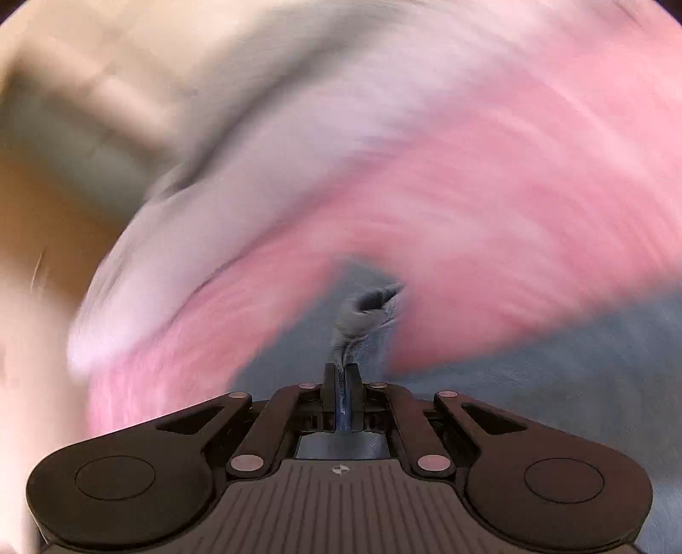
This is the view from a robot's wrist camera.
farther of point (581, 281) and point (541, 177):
point (541, 177)
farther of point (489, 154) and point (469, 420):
point (489, 154)
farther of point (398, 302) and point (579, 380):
point (398, 302)
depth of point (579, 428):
9.8 cm
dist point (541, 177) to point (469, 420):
17.1 cm
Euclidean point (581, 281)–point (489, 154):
11.9 cm
